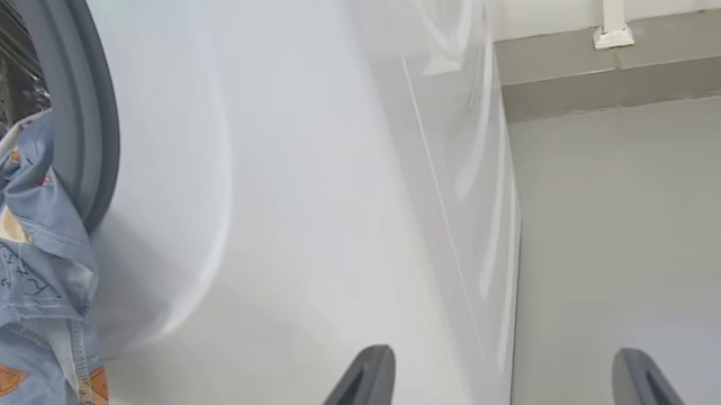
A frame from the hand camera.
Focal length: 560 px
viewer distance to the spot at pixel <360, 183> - 0.265 metres
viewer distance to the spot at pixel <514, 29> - 1.022 metres
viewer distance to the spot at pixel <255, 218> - 0.295 metres
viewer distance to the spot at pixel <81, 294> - 0.350 metres
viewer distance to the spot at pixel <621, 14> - 0.893 metres
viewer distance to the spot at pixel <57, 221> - 0.334 metres
